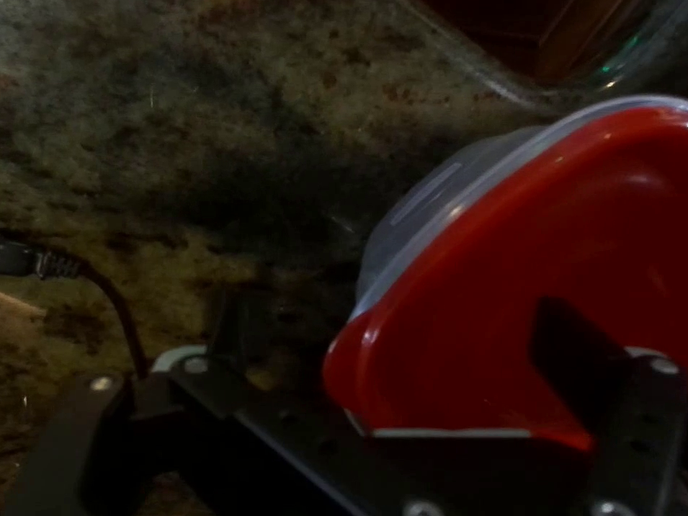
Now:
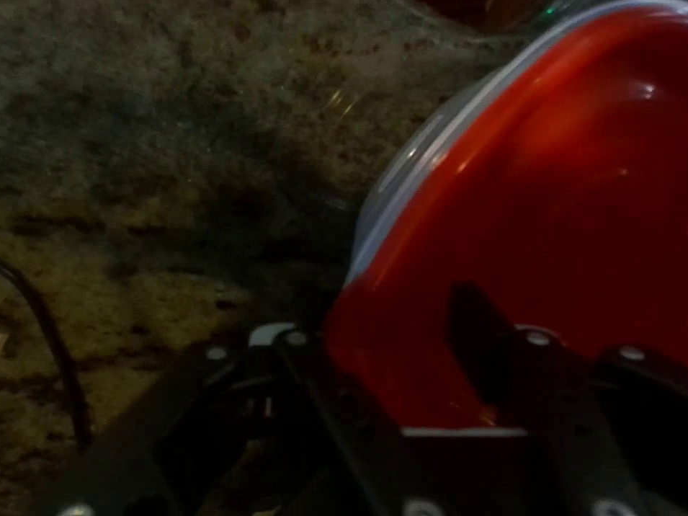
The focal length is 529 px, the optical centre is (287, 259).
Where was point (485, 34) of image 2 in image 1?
[546, 87]
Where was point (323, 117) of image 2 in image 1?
[392, 157]
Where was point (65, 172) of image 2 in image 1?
[159, 196]
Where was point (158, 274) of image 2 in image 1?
[229, 288]
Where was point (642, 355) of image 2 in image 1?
on the gripper
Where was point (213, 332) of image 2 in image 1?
[272, 341]
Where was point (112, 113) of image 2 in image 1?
[205, 146]
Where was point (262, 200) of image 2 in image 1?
[329, 228]
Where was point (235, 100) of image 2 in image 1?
[315, 139]
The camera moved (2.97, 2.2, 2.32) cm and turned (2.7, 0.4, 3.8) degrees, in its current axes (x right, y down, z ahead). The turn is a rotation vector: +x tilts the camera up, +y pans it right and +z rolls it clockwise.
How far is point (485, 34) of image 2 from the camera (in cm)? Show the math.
In image 1: (546, 87)
Lens distortion: small
Corrected for the turn = (546, 87) rotated by (-2.7, -0.4, -3.8) degrees = (527, 98)
Disparity in y = 98 - 34 = 64 px
Pixels from centre = 98 - 259 = -161 px
Depth = (focal length * move down - pixels from centre * move ahead) / disparity = (529 * 2.2 - (-161) * 2.32) / 64 = (1163.8 - (-373.52)) / 64 = 1537.32 / 64 = 24.0 cm
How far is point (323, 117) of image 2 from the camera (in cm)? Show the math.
In image 1: (392, 157)
Lens distortion: small
Corrected for the turn = (392, 157) rotated by (-2.7, -0.4, -3.8) degrees = (381, 176)
Disparity in y = 176 - 117 = 59 px
Pixels from centre = 176 - 259 = -83 px
Depth = (focal length * move down - pixels from centre * move ahead) / disparity = (529 * 2.2 - (-83) * 2.32) / 59 = (1163.8 - (-192.56)) / 59 = 1356.36 / 59 = 23.0 cm
